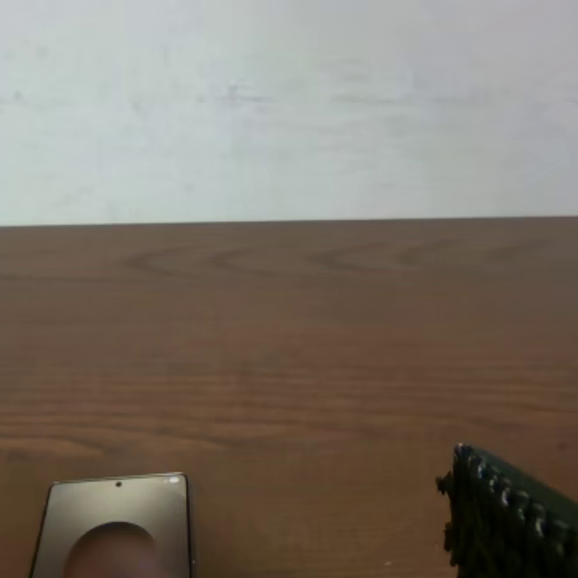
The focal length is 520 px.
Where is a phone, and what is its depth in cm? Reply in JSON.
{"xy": [116, 519], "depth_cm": 27.2}
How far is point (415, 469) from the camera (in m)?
0.312
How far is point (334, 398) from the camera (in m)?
0.365
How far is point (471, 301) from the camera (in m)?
0.484
